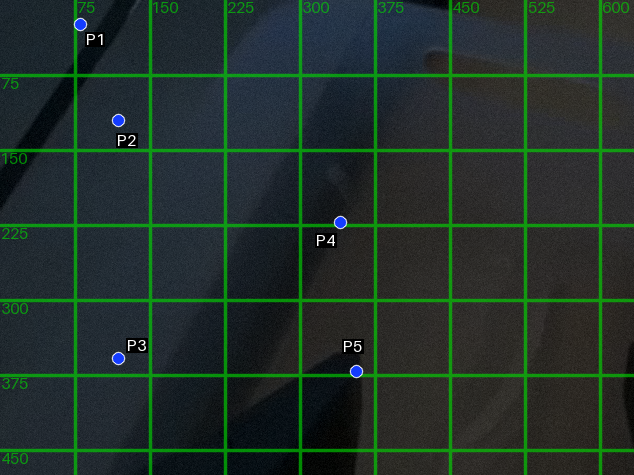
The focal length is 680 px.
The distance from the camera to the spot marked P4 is 9.7 in.
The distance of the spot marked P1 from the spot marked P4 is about 67.3 in.
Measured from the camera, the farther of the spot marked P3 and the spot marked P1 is the spot marked P1.
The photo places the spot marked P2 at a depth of 62.5 in.
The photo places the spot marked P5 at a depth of 3.8 in.
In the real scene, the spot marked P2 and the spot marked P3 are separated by 58.0 in, point to point.
